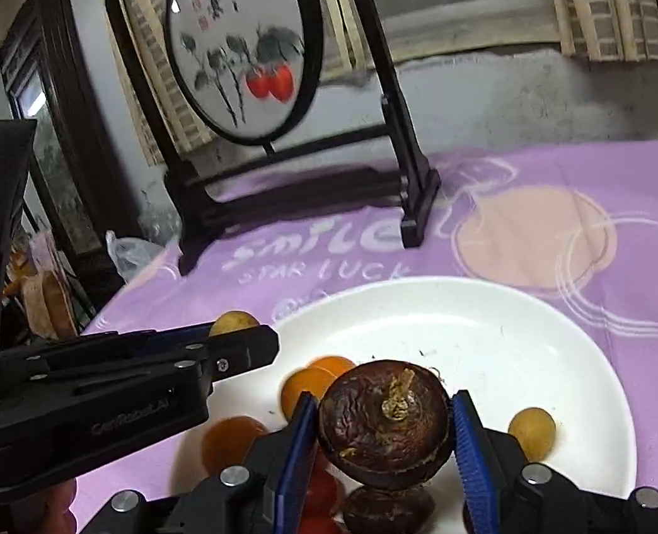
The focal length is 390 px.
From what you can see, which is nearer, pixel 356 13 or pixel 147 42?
pixel 356 13

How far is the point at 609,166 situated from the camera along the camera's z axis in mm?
340

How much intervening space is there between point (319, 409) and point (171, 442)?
218 millimetres

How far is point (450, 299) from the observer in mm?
253

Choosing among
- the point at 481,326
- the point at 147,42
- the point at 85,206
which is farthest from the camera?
the point at 85,206

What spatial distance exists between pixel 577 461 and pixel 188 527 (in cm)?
17.1

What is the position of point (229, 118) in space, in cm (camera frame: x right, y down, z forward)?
(-13.6, -19.7, 47.9)

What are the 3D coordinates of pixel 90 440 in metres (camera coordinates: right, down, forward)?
(-0.062, 0.040, 0.076)

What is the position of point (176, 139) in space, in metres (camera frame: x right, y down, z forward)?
(-0.471, -0.389, 1.071)

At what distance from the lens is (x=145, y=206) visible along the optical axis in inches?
60.45

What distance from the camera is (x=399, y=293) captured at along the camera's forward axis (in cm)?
27.3

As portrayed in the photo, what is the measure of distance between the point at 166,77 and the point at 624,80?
1275 millimetres

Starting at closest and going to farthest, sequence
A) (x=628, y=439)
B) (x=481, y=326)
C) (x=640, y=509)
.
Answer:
(x=640, y=509)
(x=628, y=439)
(x=481, y=326)

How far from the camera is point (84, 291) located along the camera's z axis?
5.784 feet

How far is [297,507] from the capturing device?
0.078 m

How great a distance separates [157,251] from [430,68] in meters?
1.006

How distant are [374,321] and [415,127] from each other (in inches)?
33.61

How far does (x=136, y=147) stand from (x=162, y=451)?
4.803ft

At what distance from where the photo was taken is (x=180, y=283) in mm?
507

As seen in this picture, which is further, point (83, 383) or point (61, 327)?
point (61, 327)

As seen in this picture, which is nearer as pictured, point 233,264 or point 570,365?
point 570,365

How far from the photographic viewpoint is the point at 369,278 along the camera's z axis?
35.0 cm

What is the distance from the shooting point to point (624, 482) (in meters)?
0.104
